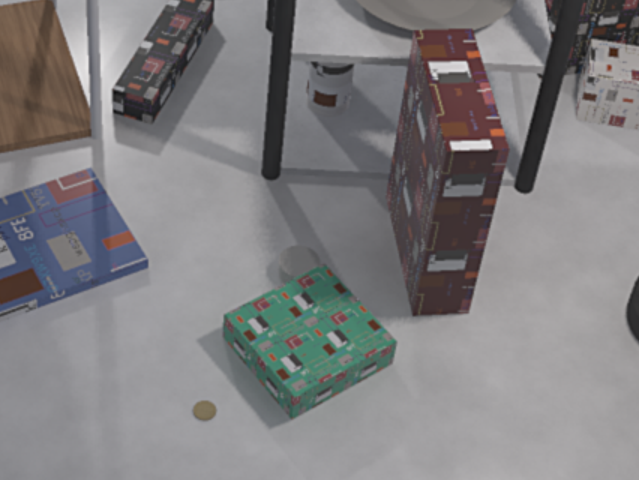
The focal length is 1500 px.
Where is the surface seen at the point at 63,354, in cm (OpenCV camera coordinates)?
(-24.4, 11.0, 142.7)

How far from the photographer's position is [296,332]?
142.3cm

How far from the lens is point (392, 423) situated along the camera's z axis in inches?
55.46

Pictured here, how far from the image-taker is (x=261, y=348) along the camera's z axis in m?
1.41

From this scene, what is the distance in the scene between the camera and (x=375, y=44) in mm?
1498

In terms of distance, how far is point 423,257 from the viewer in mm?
1431

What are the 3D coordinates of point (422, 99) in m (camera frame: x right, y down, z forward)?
(0.096, -0.131, 1.406)

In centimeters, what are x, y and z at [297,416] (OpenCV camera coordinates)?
(-2.0, 16.4, 140.3)

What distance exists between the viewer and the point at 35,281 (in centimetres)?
146.6

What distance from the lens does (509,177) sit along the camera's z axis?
162.0cm

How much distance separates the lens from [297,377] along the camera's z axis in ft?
4.56

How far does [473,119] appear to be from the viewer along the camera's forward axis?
1351 millimetres
